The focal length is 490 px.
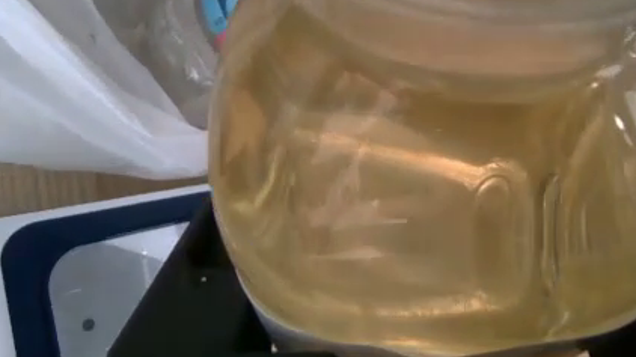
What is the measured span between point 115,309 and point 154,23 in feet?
0.575

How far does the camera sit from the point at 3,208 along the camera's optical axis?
0.718 feet

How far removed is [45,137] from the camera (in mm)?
197

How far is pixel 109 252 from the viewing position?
0.621 ft

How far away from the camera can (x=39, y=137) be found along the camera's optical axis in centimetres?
19.6

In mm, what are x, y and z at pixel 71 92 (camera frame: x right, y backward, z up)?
(-87, -182, 31)

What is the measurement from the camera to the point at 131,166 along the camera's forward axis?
0.726 ft

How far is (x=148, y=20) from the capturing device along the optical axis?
29.1 centimetres

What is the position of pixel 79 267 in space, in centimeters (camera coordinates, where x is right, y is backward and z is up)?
(-8.2, -18.1, -3.0)

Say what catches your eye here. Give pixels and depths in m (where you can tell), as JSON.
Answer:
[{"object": "bag", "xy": [23, 38], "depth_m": 0.170}, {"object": "scanner", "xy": [23, 309], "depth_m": 0.166}, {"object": "yellow bottle", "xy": [454, 219]}]

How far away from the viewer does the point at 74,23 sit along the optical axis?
0.597 feet

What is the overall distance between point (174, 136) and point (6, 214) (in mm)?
83

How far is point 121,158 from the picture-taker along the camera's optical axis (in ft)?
0.706

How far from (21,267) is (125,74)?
0.246 ft

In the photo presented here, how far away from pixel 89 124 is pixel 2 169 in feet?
0.184
